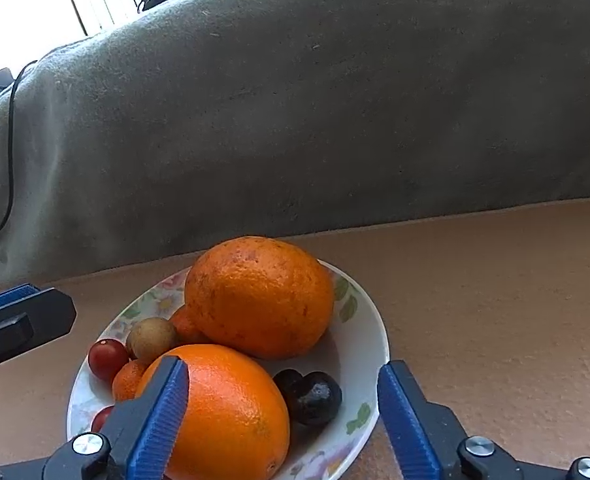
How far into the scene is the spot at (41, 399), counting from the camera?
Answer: Seen from the camera, the spot at (41, 399) lies at a depth of 0.240 m.
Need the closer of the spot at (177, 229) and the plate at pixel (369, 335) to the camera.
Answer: Between the spot at (177, 229) and the plate at pixel (369, 335), the one more in the foreground is the plate at pixel (369, 335).
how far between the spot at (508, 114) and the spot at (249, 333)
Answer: The distance of the spot at (508, 114) from the spot at (249, 333) is about 0.189 m.
